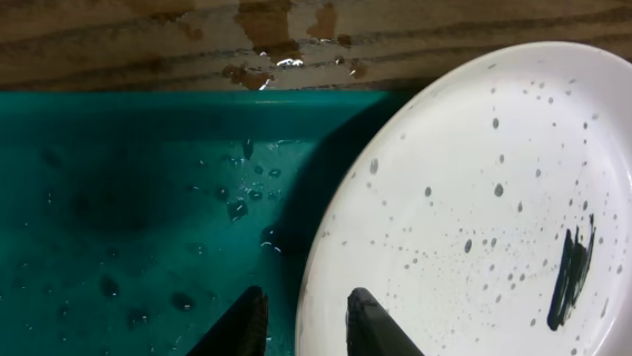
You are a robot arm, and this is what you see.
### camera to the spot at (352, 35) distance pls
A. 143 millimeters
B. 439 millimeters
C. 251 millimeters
A

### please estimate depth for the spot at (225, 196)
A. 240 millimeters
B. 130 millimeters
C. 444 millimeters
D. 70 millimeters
B

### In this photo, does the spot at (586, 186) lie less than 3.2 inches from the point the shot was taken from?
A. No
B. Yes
A

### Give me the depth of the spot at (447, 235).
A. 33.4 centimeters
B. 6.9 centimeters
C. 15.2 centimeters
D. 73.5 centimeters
C

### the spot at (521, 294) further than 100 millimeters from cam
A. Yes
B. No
A

